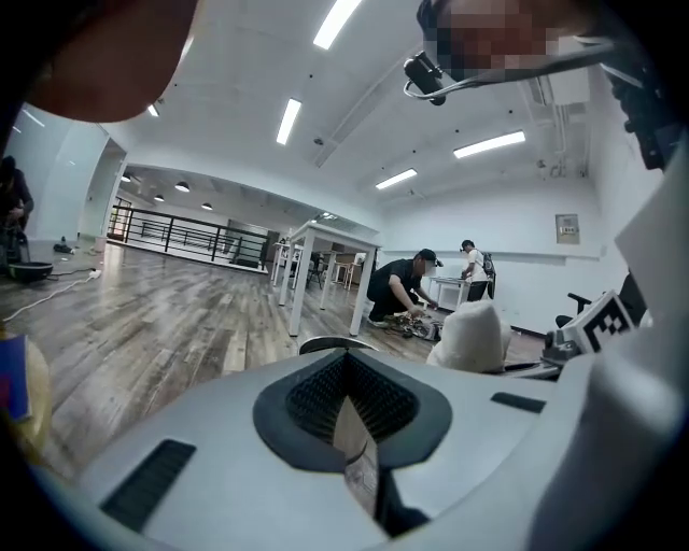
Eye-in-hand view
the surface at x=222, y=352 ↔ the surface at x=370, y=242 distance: 1.13 m
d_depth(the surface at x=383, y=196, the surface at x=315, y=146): 1.60 m
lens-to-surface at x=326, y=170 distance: 4.44 m
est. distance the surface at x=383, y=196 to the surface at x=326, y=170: 2.05 m
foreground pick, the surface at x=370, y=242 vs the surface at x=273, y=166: the surface at x=370, y=242
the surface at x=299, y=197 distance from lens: 4.18 m
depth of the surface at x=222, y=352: 0.63 m
